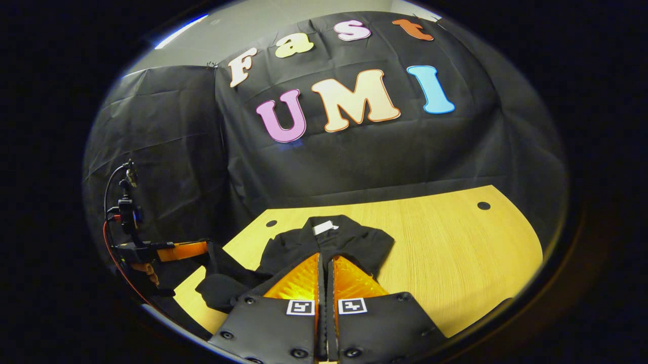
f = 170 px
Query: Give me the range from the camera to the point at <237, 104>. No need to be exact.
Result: 81 centimetres
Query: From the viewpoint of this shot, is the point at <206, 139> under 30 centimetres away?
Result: No
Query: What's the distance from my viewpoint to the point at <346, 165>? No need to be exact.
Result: 81 centimetres
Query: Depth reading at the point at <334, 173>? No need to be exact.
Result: 85 centimetres
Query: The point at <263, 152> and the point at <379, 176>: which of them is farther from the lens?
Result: The point at <263, 152>
